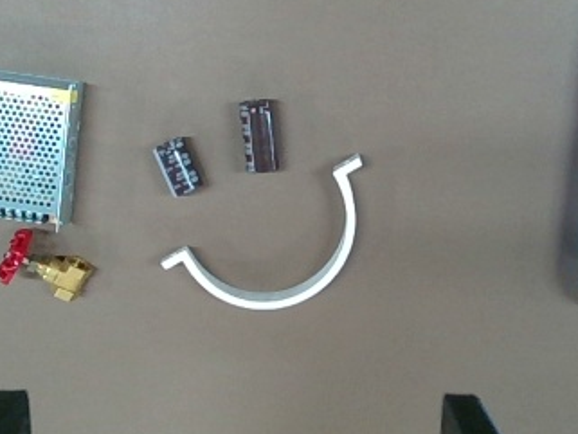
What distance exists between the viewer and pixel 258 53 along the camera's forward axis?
1.973ft

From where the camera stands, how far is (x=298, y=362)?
0.668 meters

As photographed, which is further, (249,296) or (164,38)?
(249,296)

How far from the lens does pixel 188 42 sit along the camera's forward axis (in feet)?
1.967

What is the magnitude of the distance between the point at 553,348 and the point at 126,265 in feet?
1.326

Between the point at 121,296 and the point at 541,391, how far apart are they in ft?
1.327

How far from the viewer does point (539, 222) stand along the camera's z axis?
24.97 inches

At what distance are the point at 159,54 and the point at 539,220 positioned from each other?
1.215 ft

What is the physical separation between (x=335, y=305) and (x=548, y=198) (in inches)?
8.45

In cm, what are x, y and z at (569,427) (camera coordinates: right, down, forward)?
(26.7, 20.0, 68.0)

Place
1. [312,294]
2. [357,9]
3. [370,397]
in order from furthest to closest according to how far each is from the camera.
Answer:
[370,397], [312,294], [357,9]

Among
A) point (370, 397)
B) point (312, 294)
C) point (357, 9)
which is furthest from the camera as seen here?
point (370, 397)

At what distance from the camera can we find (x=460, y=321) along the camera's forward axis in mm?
657

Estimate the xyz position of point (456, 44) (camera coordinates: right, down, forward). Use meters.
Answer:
(0.145, -0.150, 0.598)

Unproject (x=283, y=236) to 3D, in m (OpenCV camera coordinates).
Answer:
(-0.005, 0.017, 0.639)

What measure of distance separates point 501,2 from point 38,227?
1.501ft

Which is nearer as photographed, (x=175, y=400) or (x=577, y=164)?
(x=577, y=164)

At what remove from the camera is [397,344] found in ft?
2.173

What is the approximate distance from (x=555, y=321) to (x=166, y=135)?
1.298ft

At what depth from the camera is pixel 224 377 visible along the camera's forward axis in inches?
26.45

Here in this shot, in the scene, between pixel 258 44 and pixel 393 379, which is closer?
pixel 258 44

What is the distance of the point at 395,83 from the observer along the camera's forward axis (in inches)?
23.87

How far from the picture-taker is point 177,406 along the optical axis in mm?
679
